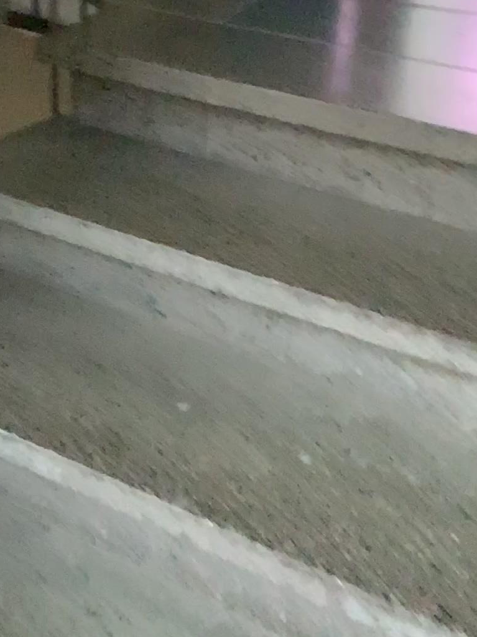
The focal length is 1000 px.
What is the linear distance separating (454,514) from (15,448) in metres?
0.55

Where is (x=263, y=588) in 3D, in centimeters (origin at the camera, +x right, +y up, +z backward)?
(3, -32, -124)

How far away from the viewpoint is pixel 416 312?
1.33m

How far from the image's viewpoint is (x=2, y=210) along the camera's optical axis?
1.53m

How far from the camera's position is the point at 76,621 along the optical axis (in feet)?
4.12

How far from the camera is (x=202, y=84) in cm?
169

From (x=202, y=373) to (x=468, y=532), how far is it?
434 mm

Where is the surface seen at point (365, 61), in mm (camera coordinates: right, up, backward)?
(233, 469, -1791)

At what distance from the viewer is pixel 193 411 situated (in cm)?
137

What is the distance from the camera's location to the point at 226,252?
56.3 inches

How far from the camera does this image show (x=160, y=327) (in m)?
1.53

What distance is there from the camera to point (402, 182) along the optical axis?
62.7 inches

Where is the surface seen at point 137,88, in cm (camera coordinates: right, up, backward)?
(-18, 42, -178)

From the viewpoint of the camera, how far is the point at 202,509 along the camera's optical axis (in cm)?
122
